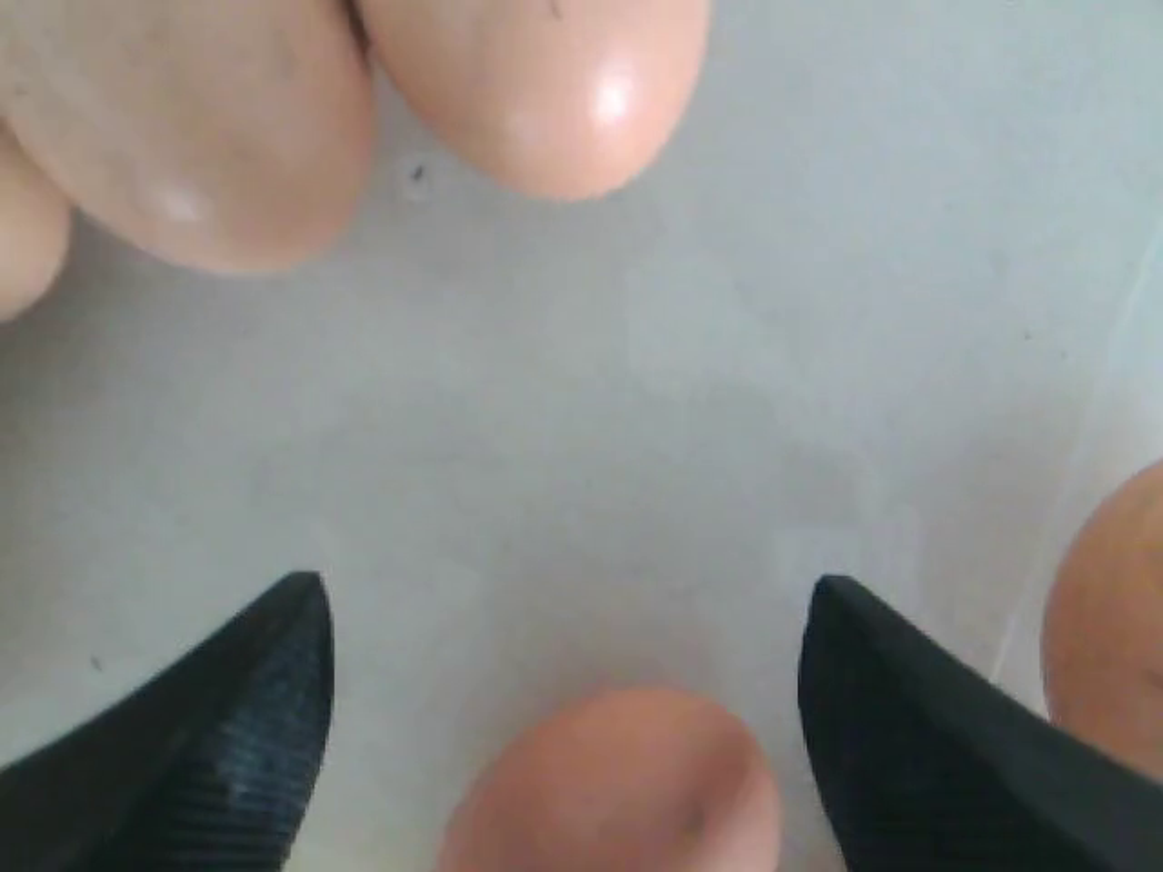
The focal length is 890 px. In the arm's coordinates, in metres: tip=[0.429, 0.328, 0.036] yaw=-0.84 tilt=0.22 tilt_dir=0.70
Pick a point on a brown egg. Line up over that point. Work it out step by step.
Brown egg: pixel (558, 95)
Where the gripper would land: (570, 558)
Offset right in the image ≈ -0.003 m
Offset up in the image ≈ 0.067 m
Image right, in the arm's axes = (cos(yaw), sin(yaw)) = (cos(-0.84), sin(-0.84)) = (0.667, -0.745)
Image up, in the arm's axes = (-sin(yaw), cos(yaw)) = (0.745, 0.667)
Move = offset right * image right + offset up * image up = -0.003 * (0.667, -0.745) + 0.067 * (0.745, 0.667) = (0.048, 0.047) m
New position = tip + move = (0.429, 0.328) + (0.048, 0.047) = (0.477, 0.375) m
Length of the move = sqrt(0.048^2 + 0.047^2) = 0.067 m
Lined up before moving (within 0.02 m)? 0.067 >= 0.02, so no
